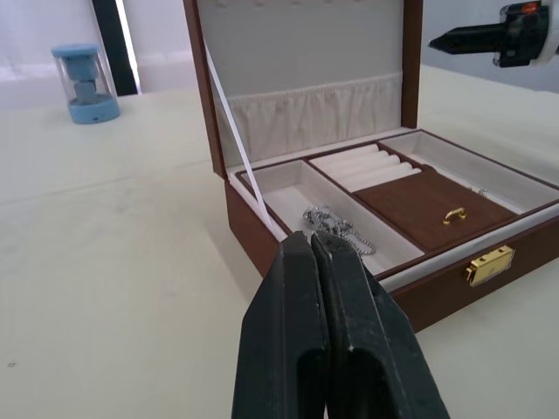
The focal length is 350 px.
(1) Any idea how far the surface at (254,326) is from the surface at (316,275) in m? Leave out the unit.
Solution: 0.016
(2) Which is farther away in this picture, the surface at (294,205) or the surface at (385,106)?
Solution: surface at (385,106)
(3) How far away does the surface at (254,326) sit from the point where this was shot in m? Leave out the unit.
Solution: 0.064
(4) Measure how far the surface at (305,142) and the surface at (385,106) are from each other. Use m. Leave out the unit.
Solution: 0.104
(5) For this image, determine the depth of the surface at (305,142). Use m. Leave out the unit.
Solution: 0.346
